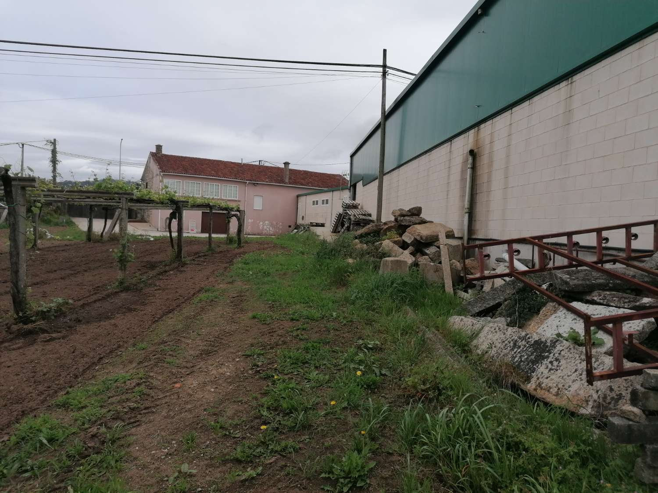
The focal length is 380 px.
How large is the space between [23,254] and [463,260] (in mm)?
6220

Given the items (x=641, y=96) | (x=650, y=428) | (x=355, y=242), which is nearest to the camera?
(x=650, y=428)

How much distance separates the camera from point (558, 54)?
607 centimetres

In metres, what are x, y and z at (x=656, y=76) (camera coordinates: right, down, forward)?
(3.75, -1.96, 4.41)

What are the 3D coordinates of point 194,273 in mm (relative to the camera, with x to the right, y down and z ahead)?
(-3593, 717, 10305)

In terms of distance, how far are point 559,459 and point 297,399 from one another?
1855mm

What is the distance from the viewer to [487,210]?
8.02 m

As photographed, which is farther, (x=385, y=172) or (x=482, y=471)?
(x=385, y=172)

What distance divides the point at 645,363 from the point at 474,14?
332 inches

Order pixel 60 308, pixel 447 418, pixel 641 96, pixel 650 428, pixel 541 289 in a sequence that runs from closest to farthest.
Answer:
pixel 650 428, pixel 447 418, pixel 541 289, pixel 641 96, pixel 60 308

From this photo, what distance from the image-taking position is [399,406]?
3.08m

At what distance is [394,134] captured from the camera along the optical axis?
1522cm

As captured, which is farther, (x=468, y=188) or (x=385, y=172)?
(x=385, y=172)

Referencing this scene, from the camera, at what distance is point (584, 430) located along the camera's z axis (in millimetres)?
2453

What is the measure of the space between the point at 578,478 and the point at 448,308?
11.2 feet

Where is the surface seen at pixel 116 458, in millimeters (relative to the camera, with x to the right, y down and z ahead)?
(-1419, 1414, 2561)

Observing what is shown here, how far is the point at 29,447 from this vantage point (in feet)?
8.75

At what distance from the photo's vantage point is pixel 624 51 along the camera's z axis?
4863 mm

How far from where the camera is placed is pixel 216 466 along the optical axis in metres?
2.50

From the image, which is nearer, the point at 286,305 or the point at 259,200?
the point at 286,305

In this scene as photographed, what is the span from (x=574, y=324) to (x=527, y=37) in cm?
566

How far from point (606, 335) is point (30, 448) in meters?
4.52

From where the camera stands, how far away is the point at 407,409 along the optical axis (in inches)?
114
